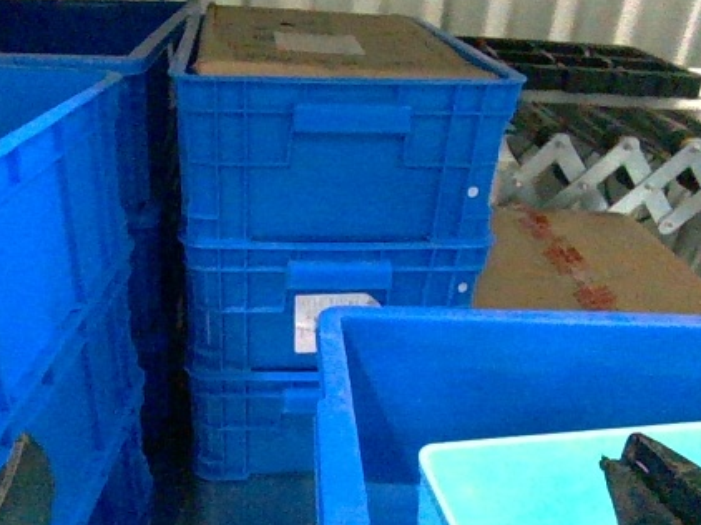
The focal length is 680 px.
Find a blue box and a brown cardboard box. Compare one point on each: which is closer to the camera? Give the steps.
Blue box: pixel (288, 160), depth ≈ 61.1 cm
Brown cardboard box: pixel (288, 44), depth ≈ 72.2 cm
Comparison: 61.1 < 72.2
Answer: blue box
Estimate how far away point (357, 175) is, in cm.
62.5
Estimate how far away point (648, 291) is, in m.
0.896
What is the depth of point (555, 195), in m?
1.137
